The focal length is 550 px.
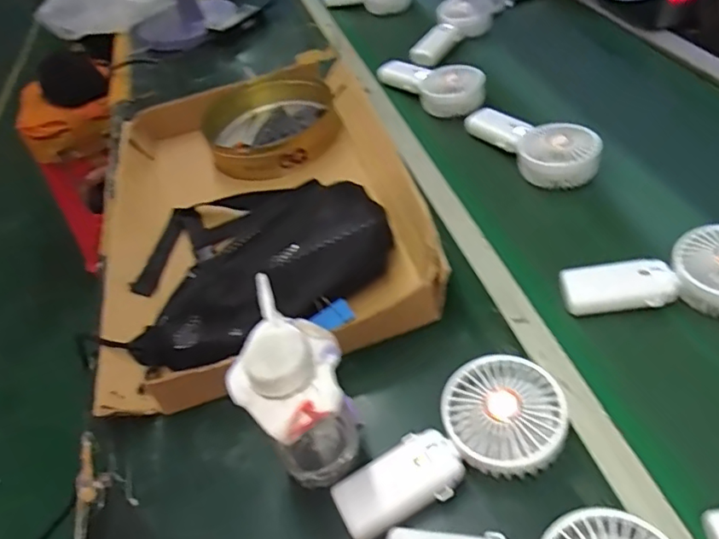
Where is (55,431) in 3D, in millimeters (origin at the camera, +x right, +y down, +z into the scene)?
(-850, 453, 1524)

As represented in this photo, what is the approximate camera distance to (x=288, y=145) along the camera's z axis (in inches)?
27.46

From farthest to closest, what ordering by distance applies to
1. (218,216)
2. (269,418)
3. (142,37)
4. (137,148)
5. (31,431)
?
(31,431) → (142,37) → (137,148) → (218,216) → (269,418)

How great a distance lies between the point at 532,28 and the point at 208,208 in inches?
24.96

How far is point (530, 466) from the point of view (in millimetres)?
387

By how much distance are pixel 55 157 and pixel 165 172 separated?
2.082 feet

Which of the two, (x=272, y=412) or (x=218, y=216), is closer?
(x=272, y=412)

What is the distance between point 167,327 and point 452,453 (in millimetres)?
287

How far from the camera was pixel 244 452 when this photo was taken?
1.526ft

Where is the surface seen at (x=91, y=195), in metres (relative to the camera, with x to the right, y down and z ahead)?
(-0.654, -0.180, 1.334)

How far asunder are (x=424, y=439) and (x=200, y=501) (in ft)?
0.631

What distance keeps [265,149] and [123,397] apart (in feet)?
1.147

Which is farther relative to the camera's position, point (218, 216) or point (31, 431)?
point (31, 431)

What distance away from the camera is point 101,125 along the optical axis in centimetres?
121.4

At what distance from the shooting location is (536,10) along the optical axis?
3.135 feet

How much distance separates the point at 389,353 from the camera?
1.686 feet

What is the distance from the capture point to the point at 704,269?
1.599 feet

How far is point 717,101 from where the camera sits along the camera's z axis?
2.632ft

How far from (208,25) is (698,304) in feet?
3.114

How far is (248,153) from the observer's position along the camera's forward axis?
69.0cm

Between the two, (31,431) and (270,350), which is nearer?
(270,350)

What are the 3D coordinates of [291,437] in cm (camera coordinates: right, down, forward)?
(-4.3, 10.7, 34.7)

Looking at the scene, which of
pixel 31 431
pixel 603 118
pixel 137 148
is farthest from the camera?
pixel 31 431
